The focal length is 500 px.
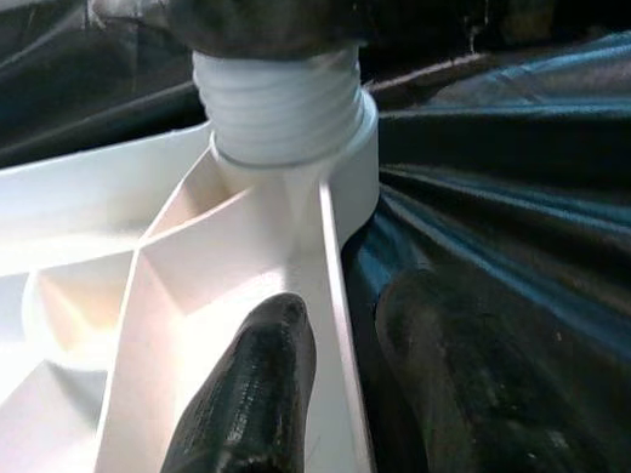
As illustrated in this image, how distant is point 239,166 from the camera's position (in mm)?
146

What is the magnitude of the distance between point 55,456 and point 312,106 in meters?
0.113

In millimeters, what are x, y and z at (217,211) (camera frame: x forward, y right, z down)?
(144, -28, -7)

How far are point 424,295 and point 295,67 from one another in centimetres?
6.5

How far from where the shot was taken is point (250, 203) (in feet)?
0.478

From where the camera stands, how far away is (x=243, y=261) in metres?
0.153

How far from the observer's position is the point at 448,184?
158 mm

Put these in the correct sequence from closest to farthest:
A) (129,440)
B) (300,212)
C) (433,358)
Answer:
(433,358)
(129,440)
(300,212)

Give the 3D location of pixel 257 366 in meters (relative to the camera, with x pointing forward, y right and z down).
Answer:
(0.070, -0.008, 0.019)

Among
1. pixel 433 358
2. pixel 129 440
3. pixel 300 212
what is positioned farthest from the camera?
pixel 300 212

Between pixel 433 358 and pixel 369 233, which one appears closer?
pixel 433 358

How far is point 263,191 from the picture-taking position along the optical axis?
145 millimetres

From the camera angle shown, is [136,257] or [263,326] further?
[136,257]

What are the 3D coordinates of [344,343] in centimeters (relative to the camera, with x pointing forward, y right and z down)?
(9.5, 0.6, 2.1)

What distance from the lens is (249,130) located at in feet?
0.438

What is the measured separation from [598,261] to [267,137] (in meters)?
0.092

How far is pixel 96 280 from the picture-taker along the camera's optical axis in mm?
145

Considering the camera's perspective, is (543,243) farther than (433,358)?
Yes

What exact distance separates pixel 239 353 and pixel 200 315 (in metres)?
0.081

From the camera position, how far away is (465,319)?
7.5 centimetres

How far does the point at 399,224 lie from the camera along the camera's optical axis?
0.154m

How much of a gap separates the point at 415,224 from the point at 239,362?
0.094 m

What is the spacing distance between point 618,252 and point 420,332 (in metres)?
0.081
